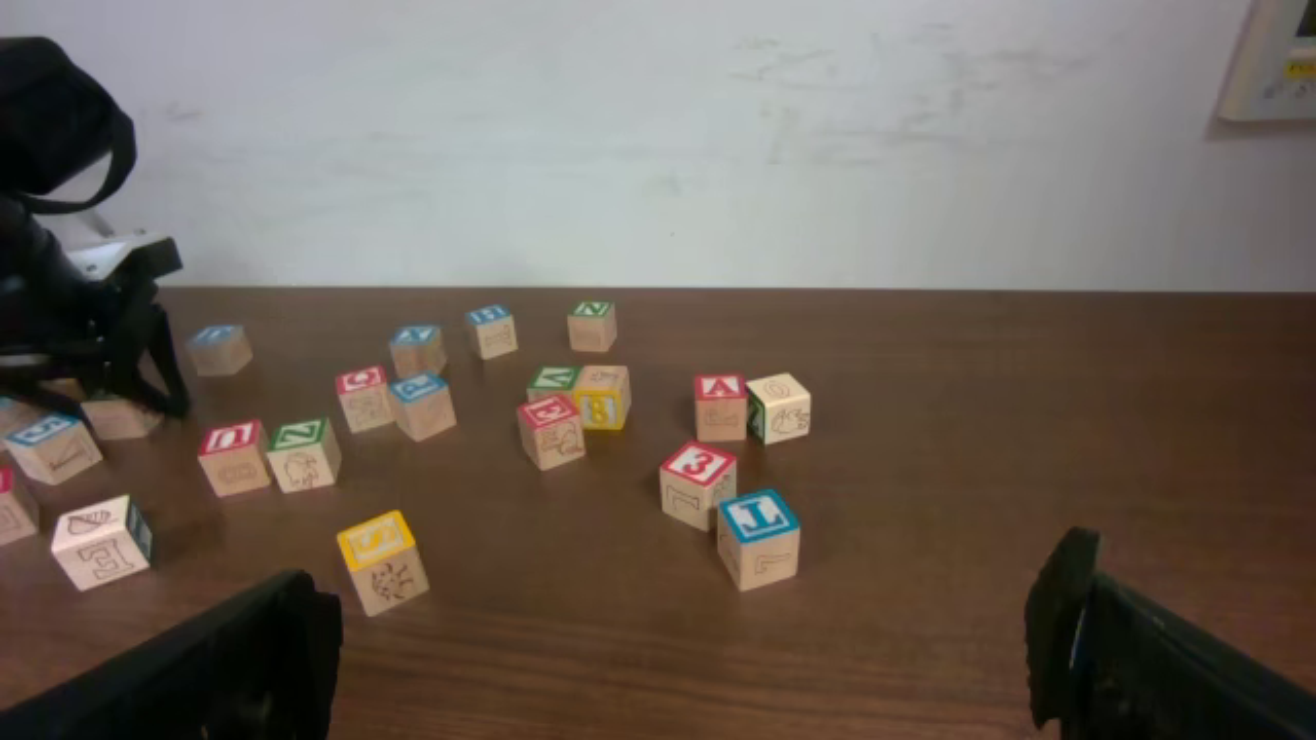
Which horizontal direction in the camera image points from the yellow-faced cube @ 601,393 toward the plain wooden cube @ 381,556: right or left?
Left
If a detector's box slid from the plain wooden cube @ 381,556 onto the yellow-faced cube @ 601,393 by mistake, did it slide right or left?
Right
